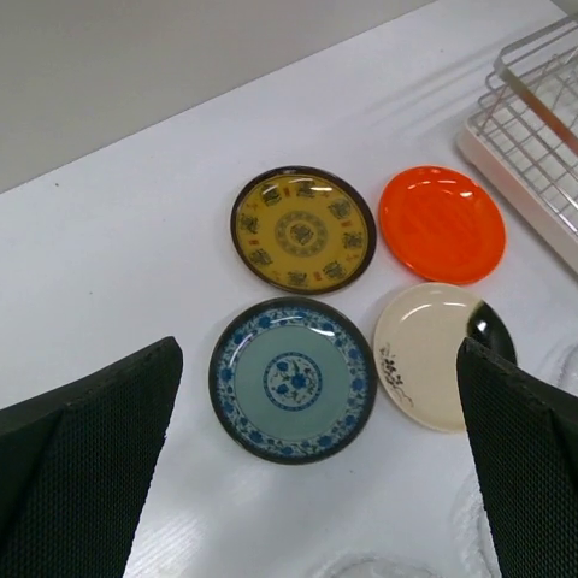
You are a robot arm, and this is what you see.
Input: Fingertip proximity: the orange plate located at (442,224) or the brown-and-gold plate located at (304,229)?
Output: brown-and-gold plate
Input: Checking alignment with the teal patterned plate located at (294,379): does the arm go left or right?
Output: left
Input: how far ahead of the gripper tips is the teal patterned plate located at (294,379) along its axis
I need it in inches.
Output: 5.2
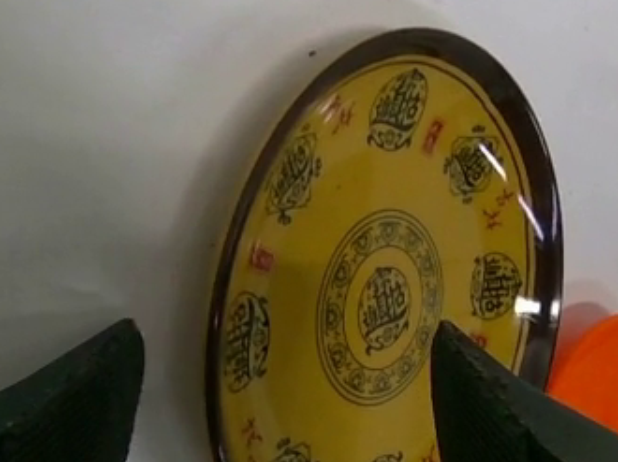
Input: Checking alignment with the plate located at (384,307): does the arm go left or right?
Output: right
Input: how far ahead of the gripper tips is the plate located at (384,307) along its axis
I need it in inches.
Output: 1.4
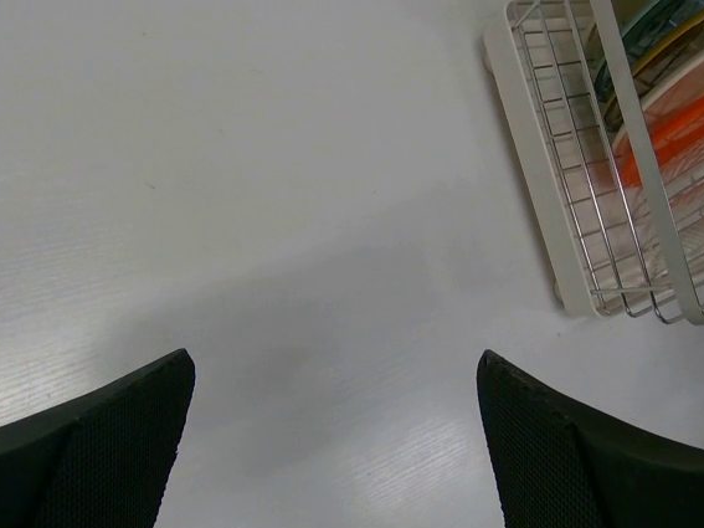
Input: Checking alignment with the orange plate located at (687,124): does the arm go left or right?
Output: right
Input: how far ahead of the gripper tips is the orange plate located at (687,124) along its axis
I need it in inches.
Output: 10.2
